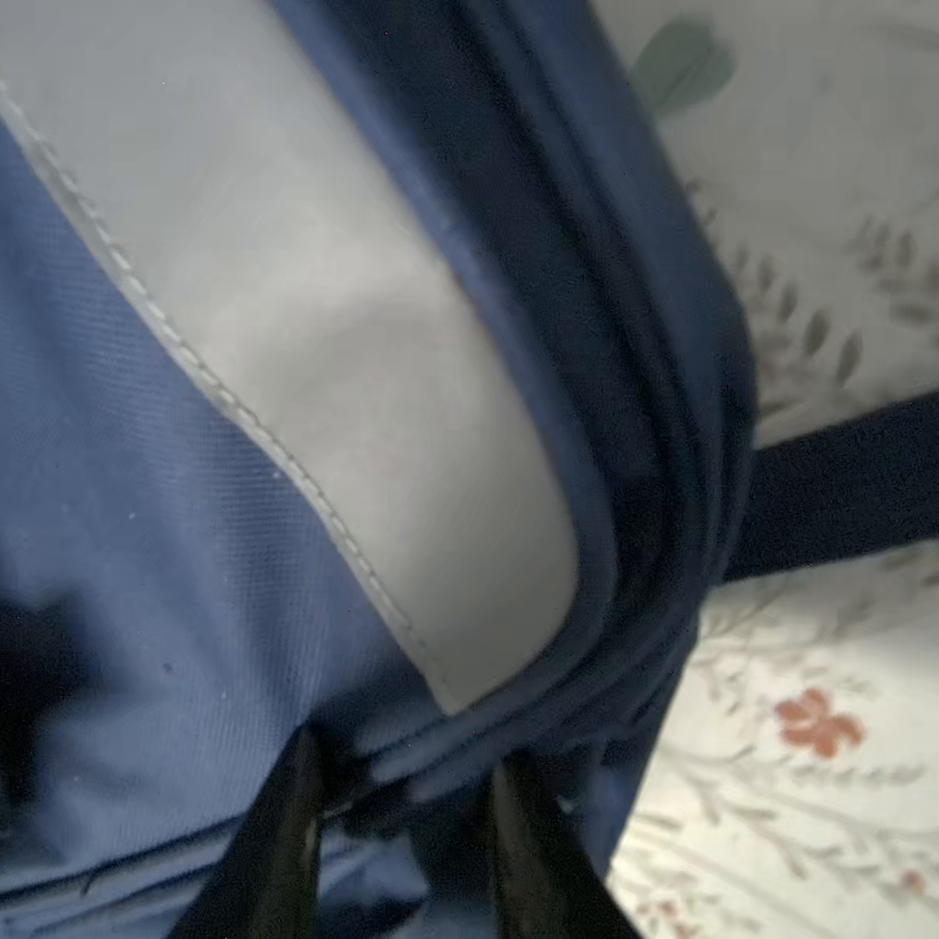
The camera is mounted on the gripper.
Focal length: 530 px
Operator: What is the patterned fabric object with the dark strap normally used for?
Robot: Carrying belongings
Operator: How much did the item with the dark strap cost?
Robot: The photo doesn't show its price, so I can't tell.
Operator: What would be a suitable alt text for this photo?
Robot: Close-up of a blue bag with a pale grey stitched panel, lying on a floral-patterned cloth, with two dark gripper tips in front.
Operator: How far forward of the tool tip is the student bag near (x=140, y=502), along the tool axis?
Robot: 0.018 m ahead.
Operator: Find the left/right offset of the student bag near (x=140, y=502) relative to the tips of the gripper.
Robot: Around 0.046 m left.
